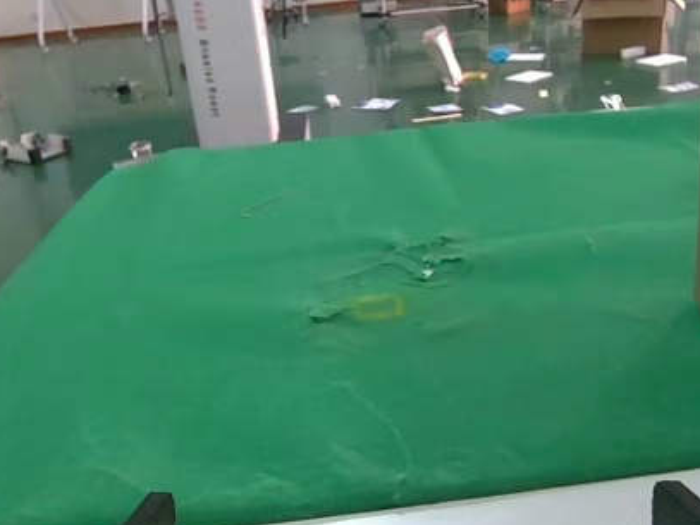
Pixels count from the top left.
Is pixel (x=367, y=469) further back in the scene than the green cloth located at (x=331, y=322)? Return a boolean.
False

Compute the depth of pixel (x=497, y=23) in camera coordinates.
The depth is 565.7 cm.

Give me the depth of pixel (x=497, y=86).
Depth: 402.3 cm.

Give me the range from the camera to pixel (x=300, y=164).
Somewhere near 76.4 cm.

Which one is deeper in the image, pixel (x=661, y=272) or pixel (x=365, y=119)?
That would be pixel (x=365, y=119).

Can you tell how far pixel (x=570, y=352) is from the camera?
I'd estimate 40.9 cm.

